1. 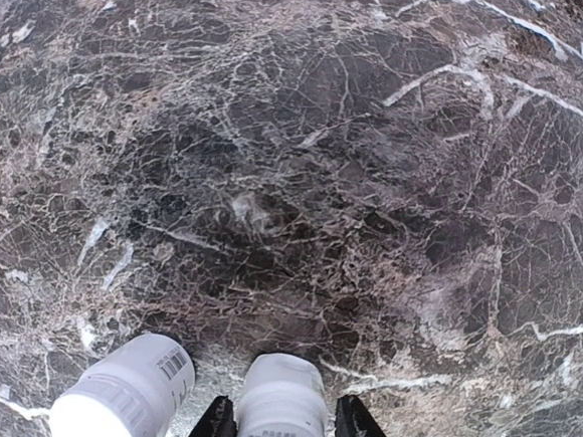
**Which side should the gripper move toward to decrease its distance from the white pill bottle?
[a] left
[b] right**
[a]

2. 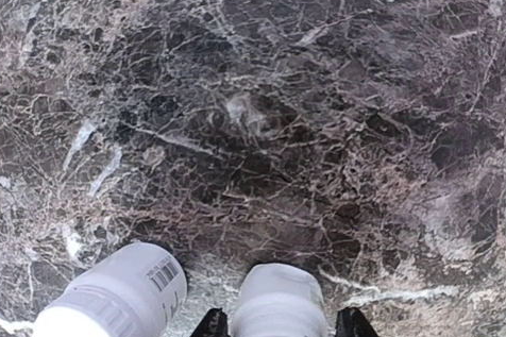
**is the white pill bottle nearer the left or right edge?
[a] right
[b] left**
[b]

